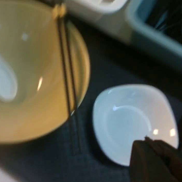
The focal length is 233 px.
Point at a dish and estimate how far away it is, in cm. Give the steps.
Pixel: (125, 120)
Opposite edges: (95, 135), (170, 108)
Span in the image = sqrt((170 - 95)^2 + (135 - 108)^2) = 80 px
Actual span ≈ 12.9 cm
Distance = focal length * actual span / span in the image = 233 * 12.9 / 80 = 37.6 cm
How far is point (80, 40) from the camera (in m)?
0.345
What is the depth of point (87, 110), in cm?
39.2
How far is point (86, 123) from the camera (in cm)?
38.5
